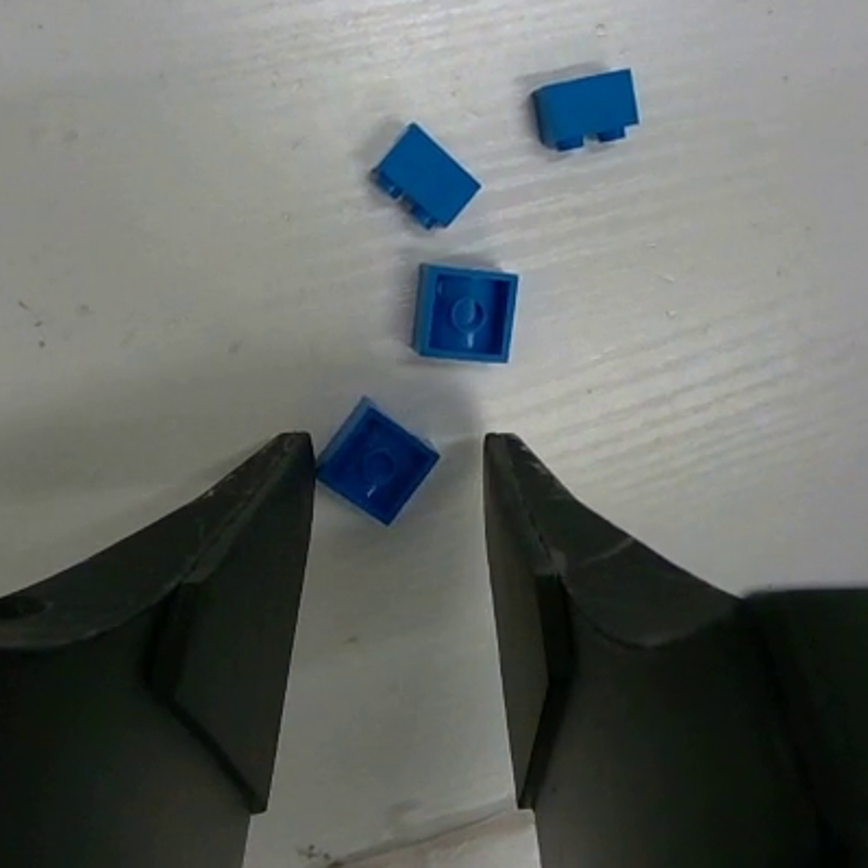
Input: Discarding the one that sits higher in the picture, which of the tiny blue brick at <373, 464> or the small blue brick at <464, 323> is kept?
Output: the tiny blue brick
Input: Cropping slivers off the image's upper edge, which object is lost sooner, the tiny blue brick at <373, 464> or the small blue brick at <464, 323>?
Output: the small blue brick
